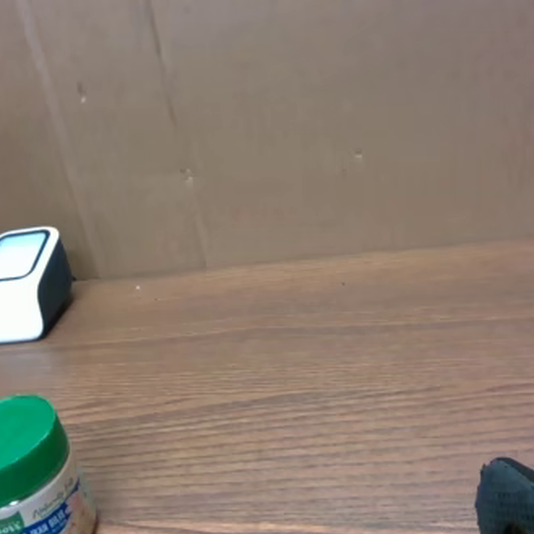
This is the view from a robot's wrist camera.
If the gripper were to line up with the green lid at x=0, y=450, would it shift left or right?
A: right B: left
B
Measured only along the gripper's pointing direction, how far away from the fingertips is the green lid at x=0, y=450?
A: 0.087 metres B: 0.144 metres
B
Quick check: fingertips to the label at x=39, y=528, along the approach axis, how far?
A: 0.130 metres B: 0.216 metres
A
Need the left-right offset of the label at x=39, y=528 wrt the fingertips.
A: right: 0.102 metres B: left: 0.102 metres
B
in gripper frame, up/down to the label at x=39, y=528?
A: up: 0.162 metres B: down: 0.162 metres
B
